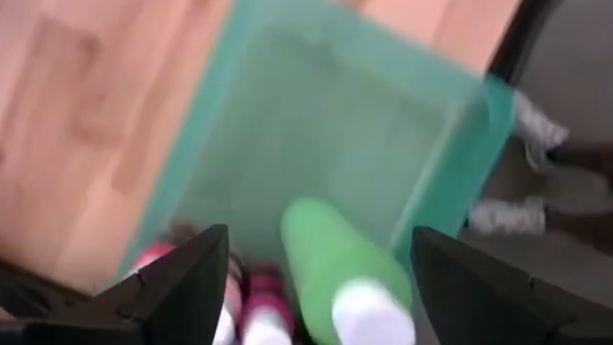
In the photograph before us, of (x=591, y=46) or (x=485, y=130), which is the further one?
(x=591, y=46)

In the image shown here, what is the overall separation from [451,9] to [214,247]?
28.9cm

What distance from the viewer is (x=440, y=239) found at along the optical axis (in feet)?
0.304

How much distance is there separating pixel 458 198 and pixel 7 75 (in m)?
0.328

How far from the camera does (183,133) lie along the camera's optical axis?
0.282 metres

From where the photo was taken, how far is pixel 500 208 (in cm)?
122.3

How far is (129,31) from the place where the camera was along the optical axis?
26.8cm

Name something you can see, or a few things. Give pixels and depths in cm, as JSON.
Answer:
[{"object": "teal bin", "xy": [351, 117], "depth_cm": 29.9}, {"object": "green bottle", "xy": [334, 263], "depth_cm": 16.8}]

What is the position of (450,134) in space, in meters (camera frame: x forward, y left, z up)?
(0.311, -0.114, 0.030)

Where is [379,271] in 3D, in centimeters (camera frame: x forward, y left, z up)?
(17.0, -3.2, -4.4)

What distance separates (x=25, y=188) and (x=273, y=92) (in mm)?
199

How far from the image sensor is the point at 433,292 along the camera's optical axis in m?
0.091

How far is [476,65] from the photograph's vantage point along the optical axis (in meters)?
0.309

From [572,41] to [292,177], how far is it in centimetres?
130.1

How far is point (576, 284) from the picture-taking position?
52.21 inches

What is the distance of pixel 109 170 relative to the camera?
277 millimetres

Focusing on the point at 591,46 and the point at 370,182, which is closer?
the point at 370,182

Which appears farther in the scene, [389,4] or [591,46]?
[591,46]
